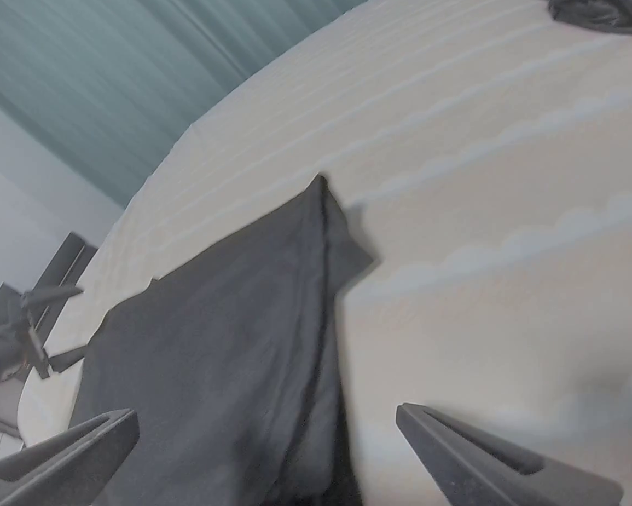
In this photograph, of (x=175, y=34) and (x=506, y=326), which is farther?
(x=175, y=34)

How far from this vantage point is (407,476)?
8.7 centimetres

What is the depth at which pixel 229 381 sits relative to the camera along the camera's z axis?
14.5 cm

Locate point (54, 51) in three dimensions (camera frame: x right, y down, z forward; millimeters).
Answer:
(-1516, -1305, 1066)

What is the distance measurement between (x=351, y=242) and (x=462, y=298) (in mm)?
63

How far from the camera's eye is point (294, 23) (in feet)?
3.83

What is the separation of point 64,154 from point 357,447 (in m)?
2.68

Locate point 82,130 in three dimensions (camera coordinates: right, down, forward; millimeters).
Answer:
(-1615, -924, 1519)

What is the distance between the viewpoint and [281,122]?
1.361 ft

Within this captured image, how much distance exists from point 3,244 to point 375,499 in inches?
103.21

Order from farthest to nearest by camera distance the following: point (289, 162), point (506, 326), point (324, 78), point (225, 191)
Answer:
point (324, 78) → point (225, 191) → point (289, 162) → point (506, 326)

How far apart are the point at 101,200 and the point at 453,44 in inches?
101.36

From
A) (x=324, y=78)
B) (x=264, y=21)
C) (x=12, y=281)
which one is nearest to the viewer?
(x=324, y=78)

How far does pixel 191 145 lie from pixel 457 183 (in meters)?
0.88

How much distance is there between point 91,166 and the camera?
176.3 centimetres

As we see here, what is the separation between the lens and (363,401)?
0.12 meters

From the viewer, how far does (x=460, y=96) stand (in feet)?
0.69

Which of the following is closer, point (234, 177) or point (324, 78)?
point (234, 177)

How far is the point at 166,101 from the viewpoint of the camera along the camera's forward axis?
4.738 ft

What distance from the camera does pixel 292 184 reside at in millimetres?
270

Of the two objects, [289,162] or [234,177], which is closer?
[289,162]

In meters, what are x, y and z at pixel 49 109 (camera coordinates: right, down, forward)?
(-1.834, -1.093, 1.351)

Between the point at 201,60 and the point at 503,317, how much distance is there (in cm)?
171.5
